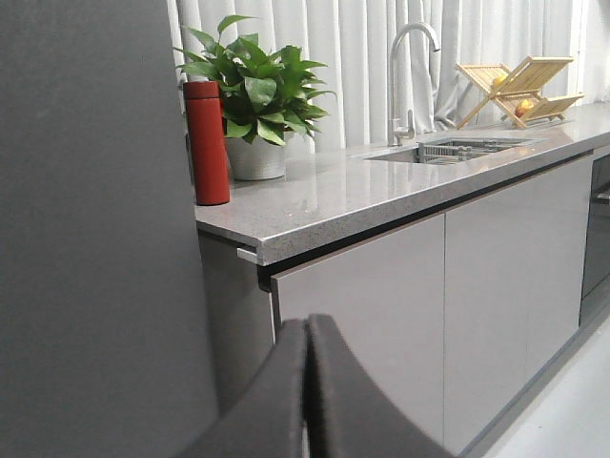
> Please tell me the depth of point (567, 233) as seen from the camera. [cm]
The camera's distance to point (567, 233) comes out to 160 centimeters.
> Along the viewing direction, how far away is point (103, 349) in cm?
From where the picture was taken, point (103, 349) is about 51 centimeters away.
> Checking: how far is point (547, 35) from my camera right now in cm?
By my estimate, point (547, 35) is 285 centimeters from the camera.
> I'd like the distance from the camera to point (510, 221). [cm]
In this image, the depth of point (510, 221) is roughly 127 centimeters.
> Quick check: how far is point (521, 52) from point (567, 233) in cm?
A string stretched from point (521, 52) to point (567, 233) would measure 149 centimeters.
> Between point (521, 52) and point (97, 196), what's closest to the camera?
In the comparison between point (521, 52) and point (97, 196), the closer to the camera is point (97, 196).
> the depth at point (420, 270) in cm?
By my estimate, point (420, 270) is 98 centimeters from the camera.
